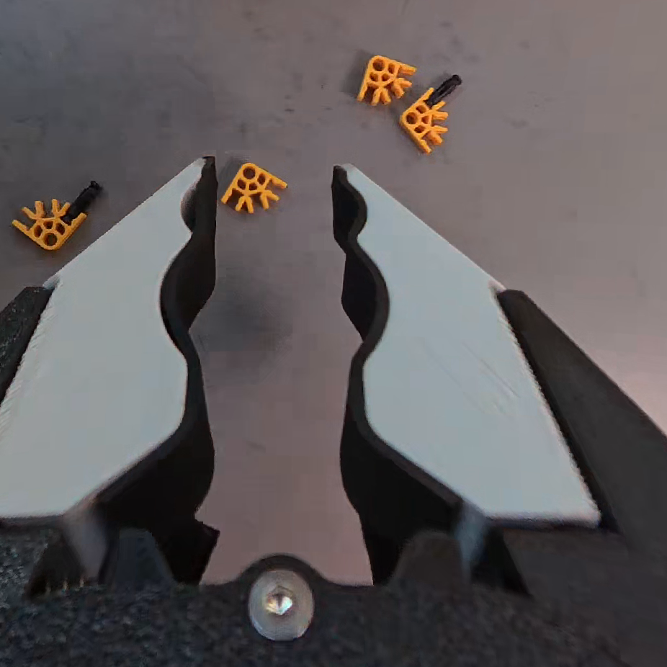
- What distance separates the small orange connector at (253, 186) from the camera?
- From the lens, the small orange connector at (253, 186) is about 166 mm away.
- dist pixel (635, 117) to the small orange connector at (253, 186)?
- The vector from pixel (635, 117) to the small orange connector at (253, 186) has a length of 125 mm.
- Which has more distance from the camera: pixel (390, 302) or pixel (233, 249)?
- Of pixel (233, 249) and pixel (390, 302), the one with the larger depth is pixel (233, 249).
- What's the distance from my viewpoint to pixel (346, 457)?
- In this image, the depth of pixel (346, 457) is roughly 84 mm.
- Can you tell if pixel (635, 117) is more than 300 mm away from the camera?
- No.
